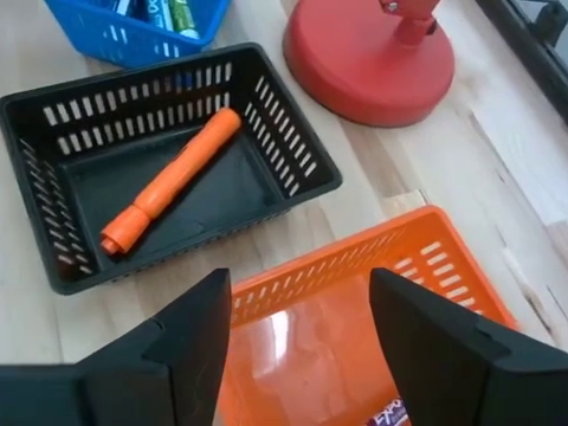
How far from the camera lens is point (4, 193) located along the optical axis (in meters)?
0.220

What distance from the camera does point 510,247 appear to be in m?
0.294

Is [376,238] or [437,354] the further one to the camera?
[376,238]

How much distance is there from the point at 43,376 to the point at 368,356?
8.81 inches

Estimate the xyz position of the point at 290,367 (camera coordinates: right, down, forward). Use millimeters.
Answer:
(3, 88, 219)

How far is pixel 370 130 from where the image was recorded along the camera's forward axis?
1.017 ft

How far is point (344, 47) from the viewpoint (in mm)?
304

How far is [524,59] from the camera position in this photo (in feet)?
1.289

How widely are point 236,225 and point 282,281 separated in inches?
1.43

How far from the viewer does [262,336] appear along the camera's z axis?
22.3 centimetres

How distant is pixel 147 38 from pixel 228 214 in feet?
0.407

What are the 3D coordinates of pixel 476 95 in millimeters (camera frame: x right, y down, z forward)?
(175, -108, 359)

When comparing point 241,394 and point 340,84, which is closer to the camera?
point 241,394

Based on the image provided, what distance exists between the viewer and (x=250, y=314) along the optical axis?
21.4 cm

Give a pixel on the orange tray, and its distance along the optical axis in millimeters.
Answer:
(357, 320), 240 millimeters

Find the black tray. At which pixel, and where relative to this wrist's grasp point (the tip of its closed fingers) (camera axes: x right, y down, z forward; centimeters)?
[44,142], offset (-14.5, -6.0, 10.6)

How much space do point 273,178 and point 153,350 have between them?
211 millimetres

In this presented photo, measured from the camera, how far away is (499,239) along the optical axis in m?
0.295
